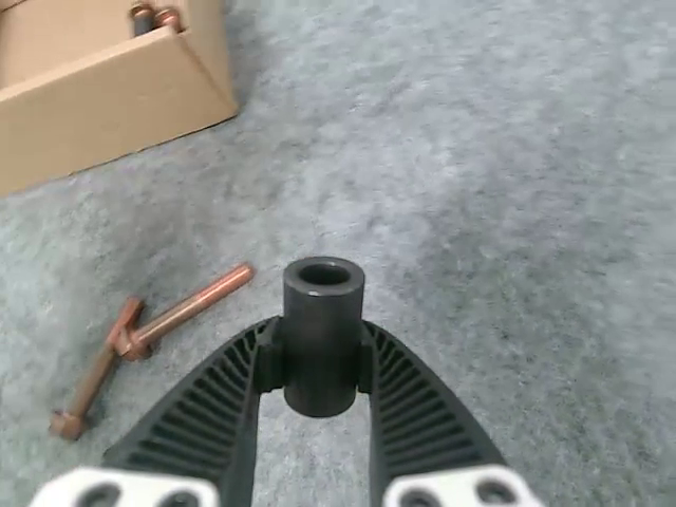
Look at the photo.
Input: Quick check: width of the sleeve at column 322, row 317? Give it in millimeters. A rough figure will do.
Output: 19 mm
Input: Report the longest visible dimension of the sleeve at column 322, row 317. Give it in millimeters. A rough figure will do.
Output: 41 mm
Input: Estimate how far from the lens the sleeve at column 322, row 317 is. Give it in millimeters. A rough figure will do.
Output: 111 mm
